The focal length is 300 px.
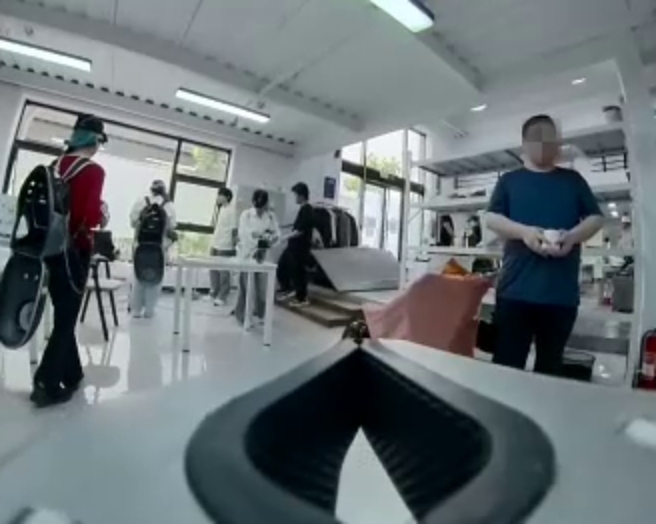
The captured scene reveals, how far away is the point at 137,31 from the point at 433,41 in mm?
2921

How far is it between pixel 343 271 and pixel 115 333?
3.262 m

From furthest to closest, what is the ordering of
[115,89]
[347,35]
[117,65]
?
[115,89] > [117,65] > [347,35]

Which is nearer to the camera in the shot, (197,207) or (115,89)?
(115,89)

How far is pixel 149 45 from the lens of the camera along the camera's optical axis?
2311 mm

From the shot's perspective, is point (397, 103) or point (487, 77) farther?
point (397, 103)

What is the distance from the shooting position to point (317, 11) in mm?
1917

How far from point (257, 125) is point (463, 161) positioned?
11.663 ft

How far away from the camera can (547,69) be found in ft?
6.559

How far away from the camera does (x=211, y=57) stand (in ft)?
8.780

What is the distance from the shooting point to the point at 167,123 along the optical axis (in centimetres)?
424.9

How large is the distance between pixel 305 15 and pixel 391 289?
4306mm

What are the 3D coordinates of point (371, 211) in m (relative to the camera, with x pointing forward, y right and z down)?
(6.347, 0.921, -1.080)

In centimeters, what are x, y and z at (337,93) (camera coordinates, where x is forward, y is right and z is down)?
(335.8, 8.9, -210.0)

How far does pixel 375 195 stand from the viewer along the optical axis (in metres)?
6.326

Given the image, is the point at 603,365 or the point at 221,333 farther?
the point at 221,333

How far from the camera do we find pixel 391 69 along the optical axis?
2693 mm

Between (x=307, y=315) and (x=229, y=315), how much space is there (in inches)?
38.94

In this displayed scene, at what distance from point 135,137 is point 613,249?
5952mm

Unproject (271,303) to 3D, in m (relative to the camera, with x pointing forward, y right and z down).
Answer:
(2.870, -0.531, 0.390)

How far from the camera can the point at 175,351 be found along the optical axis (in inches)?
96.93

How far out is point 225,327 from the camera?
11.003 ft

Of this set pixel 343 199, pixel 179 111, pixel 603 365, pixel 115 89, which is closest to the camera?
pixel 603 365
